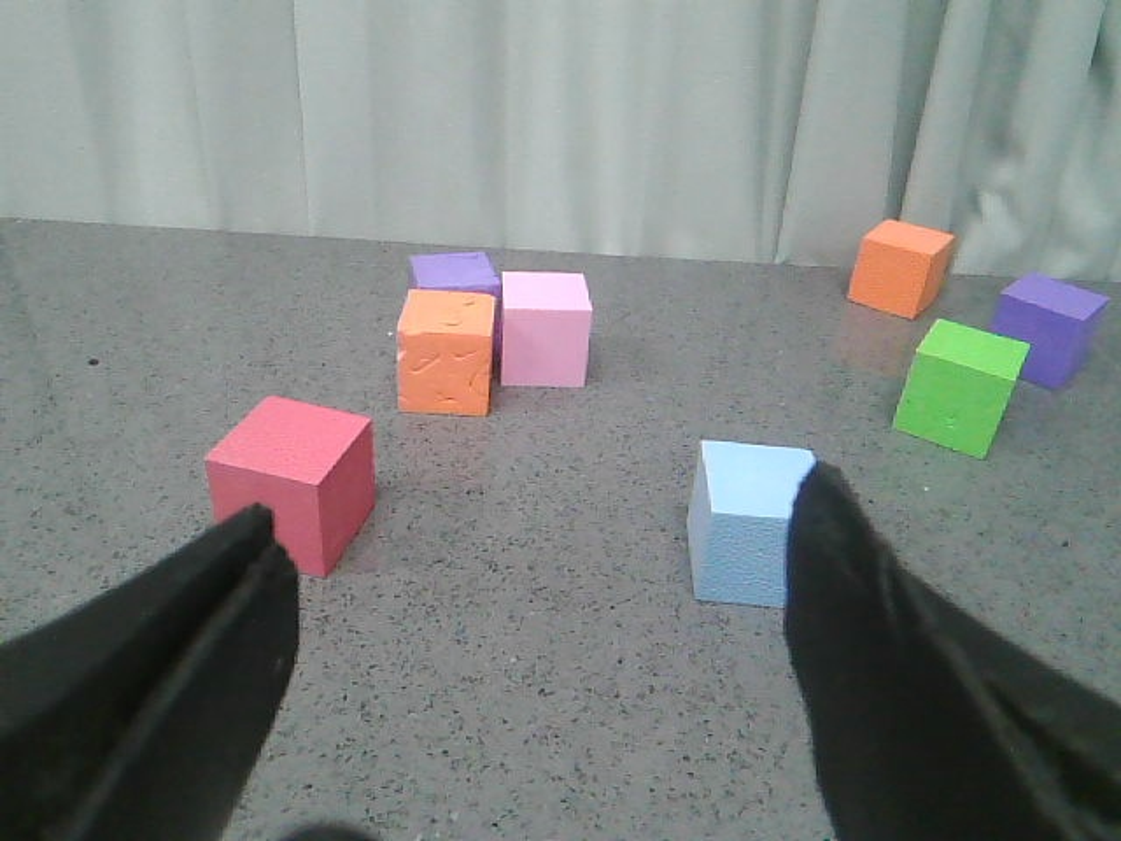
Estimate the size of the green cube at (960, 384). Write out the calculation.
Actual size: about 8.0 cm
Edges: (939, 442), (980, 330)
Size in the image = sqrt((980 - 939)^2 + (442 - 330)^2) = 119 px
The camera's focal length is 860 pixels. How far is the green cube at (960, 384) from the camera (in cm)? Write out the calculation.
Depth = focal length * actual size / size in the image = 860 * 8.0 / 119 = 57.8 cm
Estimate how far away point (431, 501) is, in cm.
49.4
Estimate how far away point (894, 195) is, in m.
0.799
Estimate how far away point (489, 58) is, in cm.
72.9
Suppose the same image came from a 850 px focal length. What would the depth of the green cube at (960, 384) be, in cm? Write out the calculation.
Depth = focal length * actual size / size in the image = 850 * 8.0 / 119 = 57.1 cm
